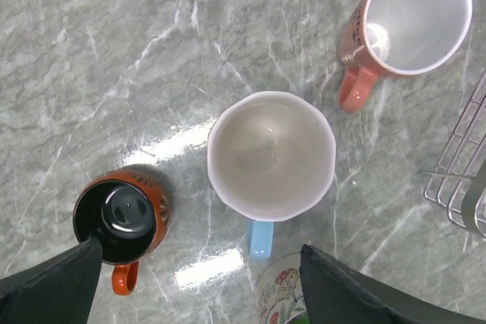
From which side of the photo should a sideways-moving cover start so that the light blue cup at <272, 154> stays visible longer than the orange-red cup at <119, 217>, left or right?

left

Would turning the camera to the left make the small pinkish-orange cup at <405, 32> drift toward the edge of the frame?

yes

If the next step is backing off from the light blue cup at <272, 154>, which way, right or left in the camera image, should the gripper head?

left

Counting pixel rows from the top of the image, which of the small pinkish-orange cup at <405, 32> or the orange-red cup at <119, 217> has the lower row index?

the small pinkish-orange cup

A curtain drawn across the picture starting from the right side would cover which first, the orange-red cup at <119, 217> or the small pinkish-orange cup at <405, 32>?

the small pinkish-orange cup

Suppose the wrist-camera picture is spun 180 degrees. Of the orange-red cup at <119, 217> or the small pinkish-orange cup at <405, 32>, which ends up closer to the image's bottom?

the small pinkish-orange cup

